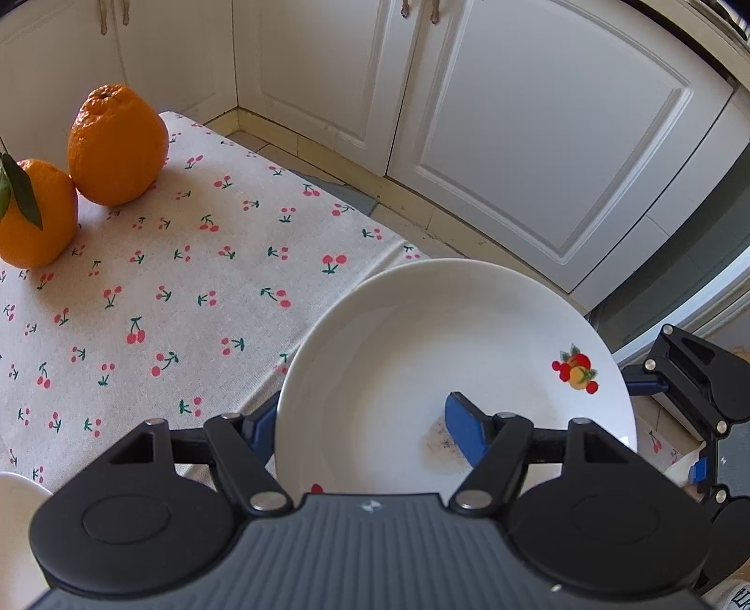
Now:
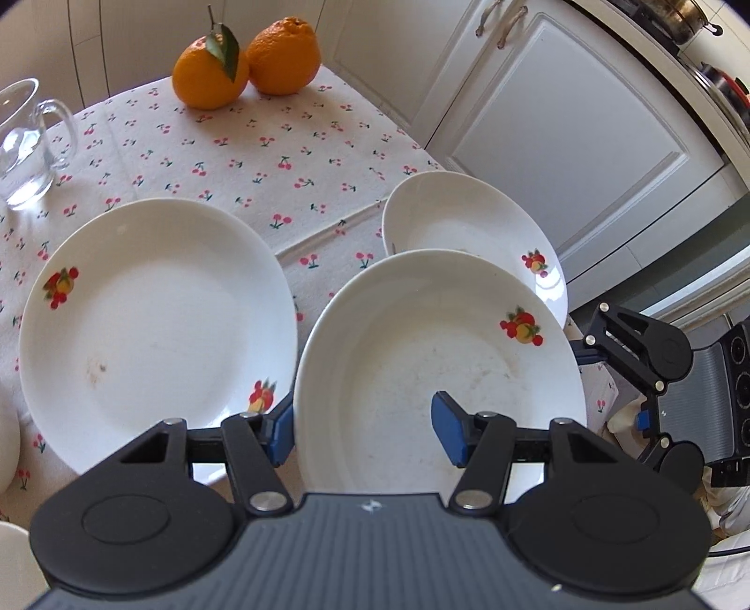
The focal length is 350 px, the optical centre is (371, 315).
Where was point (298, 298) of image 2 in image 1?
hidden
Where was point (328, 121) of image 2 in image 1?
[195, 221]
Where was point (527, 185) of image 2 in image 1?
[515, 174]
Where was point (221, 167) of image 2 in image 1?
[63, 366]
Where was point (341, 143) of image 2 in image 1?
[213, 257]
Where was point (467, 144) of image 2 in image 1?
[433, 146]
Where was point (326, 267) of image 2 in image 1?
hidden
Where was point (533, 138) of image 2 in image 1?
[506, 117]
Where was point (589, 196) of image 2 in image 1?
[590, 169]
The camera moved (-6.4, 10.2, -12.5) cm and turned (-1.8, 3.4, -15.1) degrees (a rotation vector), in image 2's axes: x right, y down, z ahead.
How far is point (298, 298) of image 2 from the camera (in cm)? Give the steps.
Same point in image 1: hidden, so can't triangulate
Estimated depth ≈ 23.7 cm
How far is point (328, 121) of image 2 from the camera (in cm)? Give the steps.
Same point in image 1: (195, 221)
Lens distortion: too large to triangulate
Estimated depth ≈ 32.7 cm
